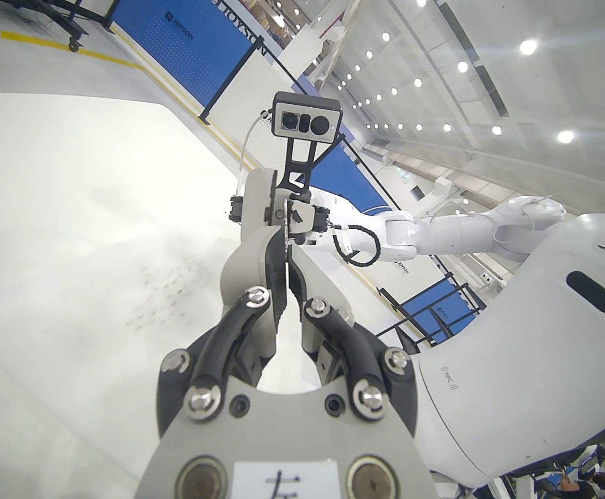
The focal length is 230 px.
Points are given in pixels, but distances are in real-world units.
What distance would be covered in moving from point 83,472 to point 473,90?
22.477 ft

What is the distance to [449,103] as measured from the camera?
5.048m

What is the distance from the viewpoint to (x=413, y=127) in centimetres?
656.7

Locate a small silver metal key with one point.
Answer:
[286, 230]

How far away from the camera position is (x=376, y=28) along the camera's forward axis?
194.58 inches

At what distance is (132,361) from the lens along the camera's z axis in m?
0.210

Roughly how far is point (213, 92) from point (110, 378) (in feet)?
11.638

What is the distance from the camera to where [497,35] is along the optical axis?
315.3 centimetres

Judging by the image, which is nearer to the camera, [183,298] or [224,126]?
[183,298]

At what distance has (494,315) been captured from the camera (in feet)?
1.201

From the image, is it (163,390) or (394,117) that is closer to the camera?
(163,390)

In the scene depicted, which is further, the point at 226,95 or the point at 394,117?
the point at 394,117

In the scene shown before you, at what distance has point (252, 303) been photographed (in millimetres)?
86

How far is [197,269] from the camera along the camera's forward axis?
13.74 inches

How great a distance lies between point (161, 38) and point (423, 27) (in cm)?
488.3

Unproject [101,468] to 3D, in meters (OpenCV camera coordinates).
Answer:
(-0.144, 0.163, 0.149)

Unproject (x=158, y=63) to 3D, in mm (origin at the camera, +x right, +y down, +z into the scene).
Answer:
(-1684, -2332, 2635)

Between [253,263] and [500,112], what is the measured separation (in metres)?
6.809
